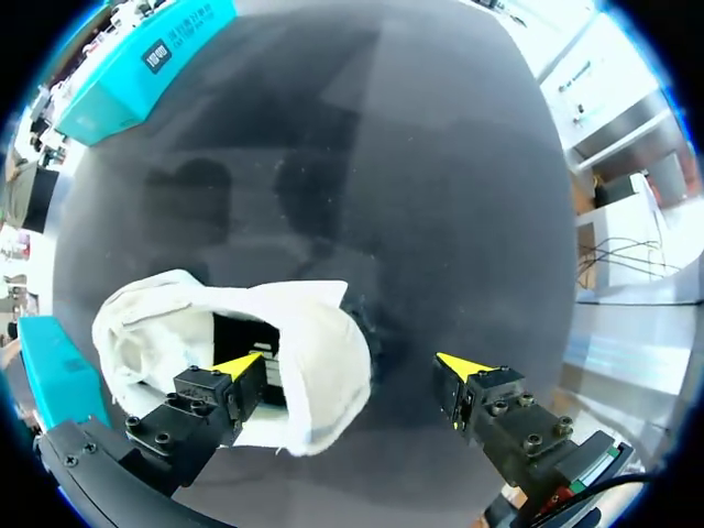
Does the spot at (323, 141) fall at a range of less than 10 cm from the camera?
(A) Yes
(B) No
(B) No
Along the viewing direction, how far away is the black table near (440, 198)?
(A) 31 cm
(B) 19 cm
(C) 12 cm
(B) 19 cm
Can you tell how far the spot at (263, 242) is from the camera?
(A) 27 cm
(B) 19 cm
(B) 19 cm
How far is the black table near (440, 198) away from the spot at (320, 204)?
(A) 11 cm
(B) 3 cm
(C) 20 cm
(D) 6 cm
(A) 11 cm
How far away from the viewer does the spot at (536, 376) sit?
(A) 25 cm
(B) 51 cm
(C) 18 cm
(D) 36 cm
(C) 18 cm
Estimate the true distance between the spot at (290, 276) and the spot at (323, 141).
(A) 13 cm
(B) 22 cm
(A) 13 cm
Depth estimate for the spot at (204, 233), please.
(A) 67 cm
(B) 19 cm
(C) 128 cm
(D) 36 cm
(B) 19 cm
